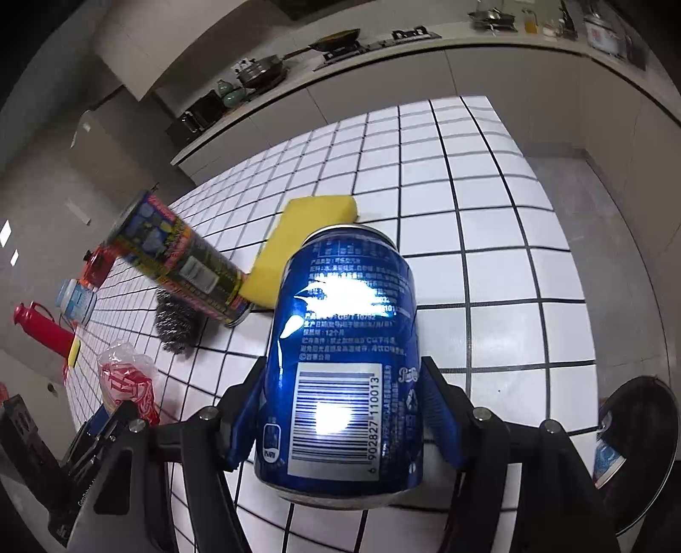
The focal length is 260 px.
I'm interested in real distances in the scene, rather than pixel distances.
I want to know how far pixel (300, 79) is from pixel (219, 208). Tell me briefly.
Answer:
roughly 127.0 cm
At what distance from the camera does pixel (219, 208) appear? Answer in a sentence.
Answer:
It's roughly 36.4 cm from the lens.
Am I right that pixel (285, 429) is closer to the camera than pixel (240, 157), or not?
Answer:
yes
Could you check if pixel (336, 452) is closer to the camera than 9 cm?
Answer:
yes
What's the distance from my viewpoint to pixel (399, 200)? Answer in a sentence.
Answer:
I'd say 20.7 cm.
